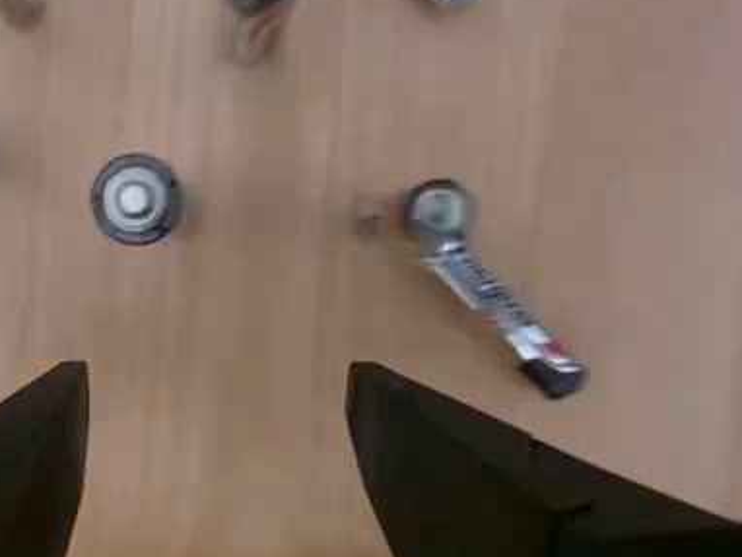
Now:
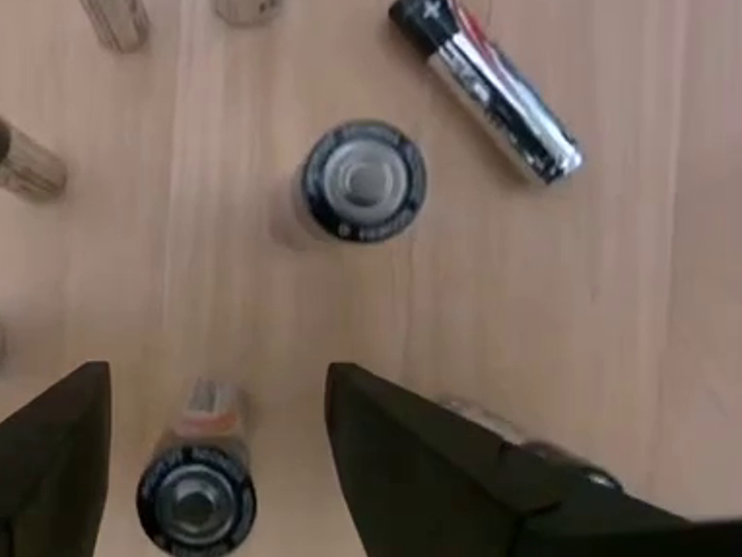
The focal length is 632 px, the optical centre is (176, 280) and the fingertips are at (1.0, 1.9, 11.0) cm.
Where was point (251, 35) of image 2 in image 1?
out of view
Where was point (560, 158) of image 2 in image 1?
out of view
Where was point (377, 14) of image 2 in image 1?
out of view
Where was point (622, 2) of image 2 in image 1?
out of view
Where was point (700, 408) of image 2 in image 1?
[572, 202]
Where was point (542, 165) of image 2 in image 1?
out of view
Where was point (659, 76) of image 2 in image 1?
out of view
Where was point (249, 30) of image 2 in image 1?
out of view
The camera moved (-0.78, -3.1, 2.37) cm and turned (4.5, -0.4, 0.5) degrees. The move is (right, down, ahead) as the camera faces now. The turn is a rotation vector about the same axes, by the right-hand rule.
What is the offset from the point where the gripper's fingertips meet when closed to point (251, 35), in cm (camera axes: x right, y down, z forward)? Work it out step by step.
In image 1: out of view, so can't triangulate
Depth by eye ≈ 12.2 cm
Right of the camera = (x − centre x) × depth / focal length = (251 − 176) × 12.2 / 632 = 1.4 cm
Down from the camera = (y − centre y) × depth / focal length = (35 − 280) × 12.2 / 632 = -4.7 cm
From the fingertips = (right, down, depth) − fingertips = (1.4, -4.7, 12.2) − (1.0, 1.9, 11.0) = (0.4, -6.6, 1.2) cm
Is that point where the fingertips would close? no
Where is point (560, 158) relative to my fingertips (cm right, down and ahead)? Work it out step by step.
In image 1: out of view, so can't triangulate
Depth by eye ≈ 11.0 cm
Right of the camera = (x − centre x) × depth / focal length = (560 − 176) × 11.0 / 632 = 6.7 cm
Down from the camera = (y − centre y) × depth / focal length = (158 − 280) × 11.0 / 632 = -2.1 cm
From the fingertips = (right, down, depth) − fingertips = (6.7, -2.1, 11.0) − (1.0, 1.9, 11.0) = (5.7, -4.0, 0.0) cm
Is that point where the fingertips would close? no
